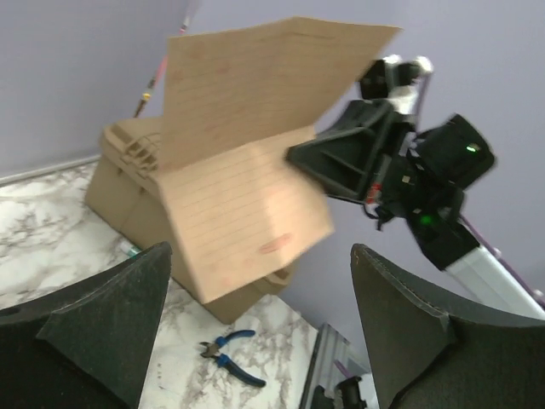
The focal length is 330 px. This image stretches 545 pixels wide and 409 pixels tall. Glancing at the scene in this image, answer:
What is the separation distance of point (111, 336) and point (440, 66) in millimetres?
735

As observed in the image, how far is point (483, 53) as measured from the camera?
61.9cm

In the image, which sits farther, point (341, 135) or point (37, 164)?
point (37, 164)

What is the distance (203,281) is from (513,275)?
41.2cm

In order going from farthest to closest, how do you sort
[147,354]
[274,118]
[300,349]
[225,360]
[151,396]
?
[300,349]
[225,360]
[151,396]
[274,118]
[147,354]

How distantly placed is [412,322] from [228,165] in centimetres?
18.2

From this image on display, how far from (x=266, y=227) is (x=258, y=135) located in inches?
2.73

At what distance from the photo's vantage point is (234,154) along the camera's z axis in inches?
9.60

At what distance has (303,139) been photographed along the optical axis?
0.932 ft

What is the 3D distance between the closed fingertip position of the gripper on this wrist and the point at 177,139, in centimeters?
9.0

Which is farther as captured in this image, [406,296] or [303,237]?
[303,237]

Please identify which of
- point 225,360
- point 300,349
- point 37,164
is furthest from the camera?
point 300,349

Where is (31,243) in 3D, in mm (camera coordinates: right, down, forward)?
(-420, 60, 569)

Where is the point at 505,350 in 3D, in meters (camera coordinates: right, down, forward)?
(0.035, 0.022, 0.050)

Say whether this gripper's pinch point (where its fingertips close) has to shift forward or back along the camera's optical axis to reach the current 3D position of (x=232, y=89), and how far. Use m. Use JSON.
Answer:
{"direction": "forward", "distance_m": 0.035}

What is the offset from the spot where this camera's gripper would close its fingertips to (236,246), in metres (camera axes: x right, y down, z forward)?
(-0.022, 0.009, 0.093)

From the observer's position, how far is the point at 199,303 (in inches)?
27.89

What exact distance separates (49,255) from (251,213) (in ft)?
1.645

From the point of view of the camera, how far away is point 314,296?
36.10 inches

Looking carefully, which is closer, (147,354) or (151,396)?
(147,354)

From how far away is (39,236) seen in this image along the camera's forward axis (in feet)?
1.926

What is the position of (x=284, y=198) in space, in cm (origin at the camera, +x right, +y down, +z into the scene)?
(0.7, -0.8, 26.5)

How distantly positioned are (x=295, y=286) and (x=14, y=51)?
0.764 m

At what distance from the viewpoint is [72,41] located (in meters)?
0.561

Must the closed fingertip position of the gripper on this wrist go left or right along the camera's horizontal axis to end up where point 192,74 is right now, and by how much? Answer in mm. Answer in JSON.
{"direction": "left", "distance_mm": 33}

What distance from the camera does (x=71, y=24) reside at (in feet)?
1.763

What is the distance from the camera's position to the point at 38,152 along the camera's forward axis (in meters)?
0.681
